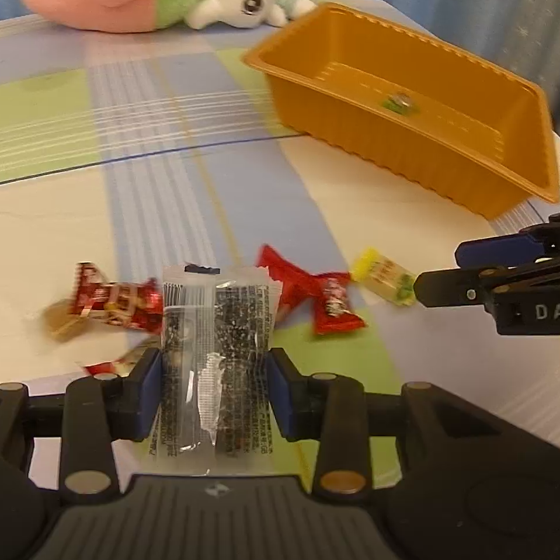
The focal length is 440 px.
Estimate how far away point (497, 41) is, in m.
0.94
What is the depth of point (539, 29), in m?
0.87
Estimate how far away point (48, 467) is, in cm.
18.8
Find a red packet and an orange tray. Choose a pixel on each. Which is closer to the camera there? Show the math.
Red packet: pixel (336, 315), depth ≈ 23.8 cm
Orange tray: pixel (390, 94), depth ≈ 42.2 cm
Comparison: 23.8 < 42.2
Closer to the camera: red packet
